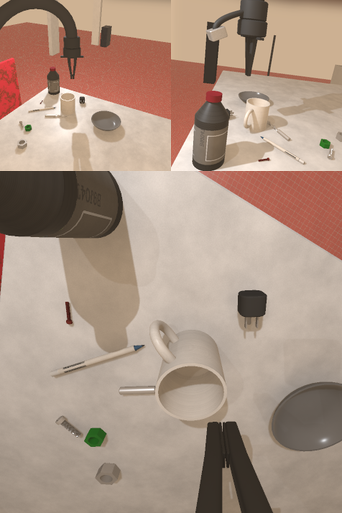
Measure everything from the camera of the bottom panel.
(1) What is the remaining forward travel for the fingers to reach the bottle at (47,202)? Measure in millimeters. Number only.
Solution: 38
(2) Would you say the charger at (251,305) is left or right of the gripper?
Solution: right
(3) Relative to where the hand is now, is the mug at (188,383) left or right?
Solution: left
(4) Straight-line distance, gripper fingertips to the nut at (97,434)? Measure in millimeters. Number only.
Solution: 274
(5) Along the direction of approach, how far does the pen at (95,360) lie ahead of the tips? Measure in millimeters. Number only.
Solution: 148
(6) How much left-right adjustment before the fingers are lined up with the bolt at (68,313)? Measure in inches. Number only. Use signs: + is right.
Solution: -6.5
